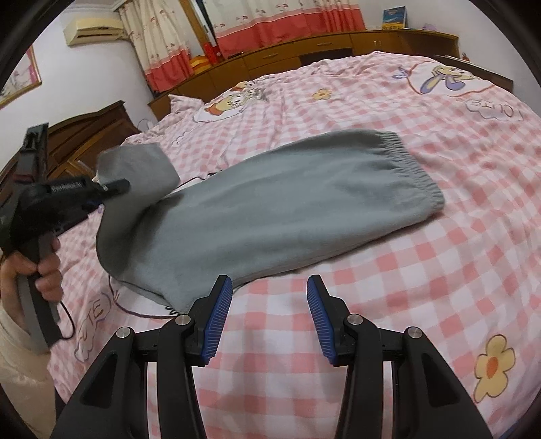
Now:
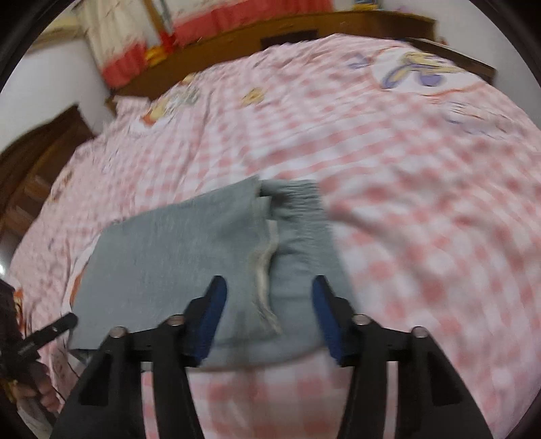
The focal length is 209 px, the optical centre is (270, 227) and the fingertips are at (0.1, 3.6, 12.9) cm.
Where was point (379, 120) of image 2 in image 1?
[423, 111]
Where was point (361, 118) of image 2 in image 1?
[411, 109]
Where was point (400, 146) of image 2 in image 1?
[440, 125]
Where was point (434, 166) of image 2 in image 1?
[464, 136]
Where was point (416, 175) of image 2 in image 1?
[453, 139]
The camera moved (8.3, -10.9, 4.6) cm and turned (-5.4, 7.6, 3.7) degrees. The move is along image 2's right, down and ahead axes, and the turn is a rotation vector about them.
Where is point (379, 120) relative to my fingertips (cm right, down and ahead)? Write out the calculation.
Match in image 1: (423, 111)
Lens distortion: too large to triangulate
Estimated depth: about 22.2 cm
Right of the camera: about 14.3 cm
Down from the camera: about -14.2 cm
From the fingertips = (right, down, depth) - fingertips = (14.3, -14.2, 22.2) - (0.1, 3.6, 12.9) = (14.2, -17.8, 9.3) cm
Between the fingers? no
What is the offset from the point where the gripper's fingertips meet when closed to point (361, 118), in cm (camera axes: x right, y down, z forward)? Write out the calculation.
Match in image 1: (411, 109)
Lens distortion: too large to triangulate
Estimated depth: about 23.3 cm
Right of the camera: about 12.1 cm
Down from the camera: about -14.6 cm
From the fingertips = (right, down, depth) - fingertips = (12.1, -14.6, 23.3) - (0.1, 3.6, 12.9) = (12.0, -18.2, 10.4) cm
Between the fingers? no
